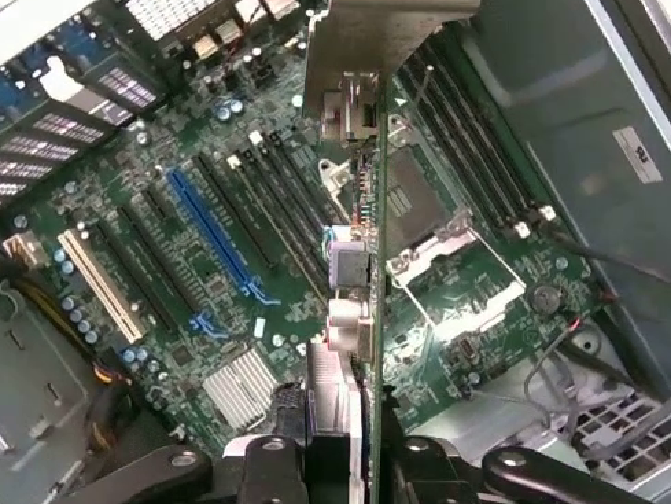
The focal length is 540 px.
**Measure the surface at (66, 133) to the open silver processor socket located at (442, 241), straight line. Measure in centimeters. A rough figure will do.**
25 cm

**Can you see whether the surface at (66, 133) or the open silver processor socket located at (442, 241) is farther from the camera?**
the open silver processor socket located at (442, 241)

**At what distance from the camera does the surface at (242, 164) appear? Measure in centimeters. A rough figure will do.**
36 cm

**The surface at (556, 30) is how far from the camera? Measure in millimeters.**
265 mm

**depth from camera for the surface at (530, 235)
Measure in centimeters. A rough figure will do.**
38 cm

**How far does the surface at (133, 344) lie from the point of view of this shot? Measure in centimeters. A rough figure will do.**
37 cm

